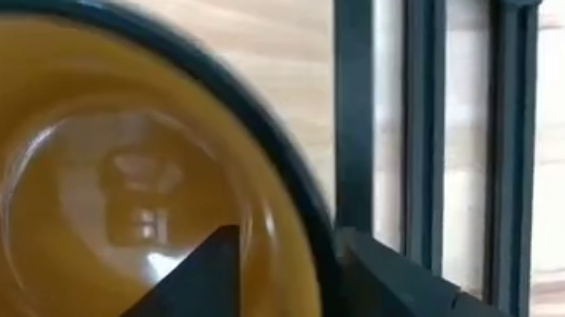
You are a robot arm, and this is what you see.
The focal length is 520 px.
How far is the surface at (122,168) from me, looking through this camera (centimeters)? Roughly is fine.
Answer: 17 cm
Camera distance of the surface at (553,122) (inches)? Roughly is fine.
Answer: 14 in
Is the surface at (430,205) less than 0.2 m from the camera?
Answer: no
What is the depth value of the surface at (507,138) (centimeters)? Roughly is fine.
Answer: 33 cm
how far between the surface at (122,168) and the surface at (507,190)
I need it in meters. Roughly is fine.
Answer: 0.26 m
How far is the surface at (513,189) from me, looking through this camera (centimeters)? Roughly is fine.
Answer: 34 cm
